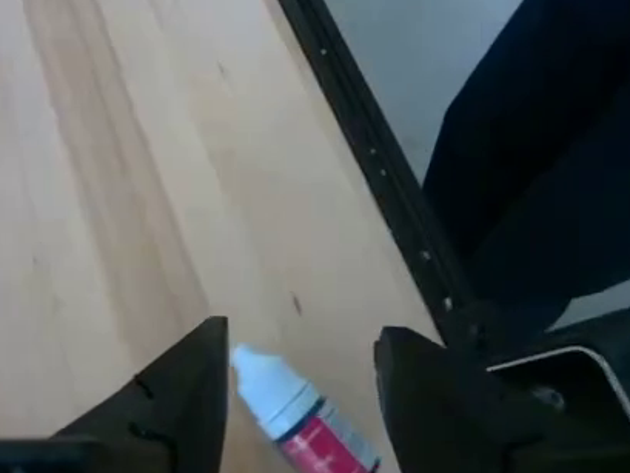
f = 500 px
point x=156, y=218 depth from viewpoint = 15.2 centimetres.
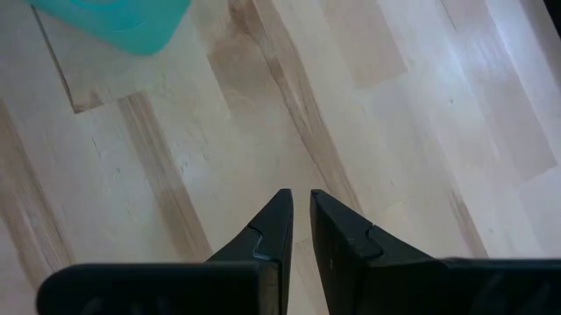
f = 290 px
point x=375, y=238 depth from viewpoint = 7.0 centimetres.
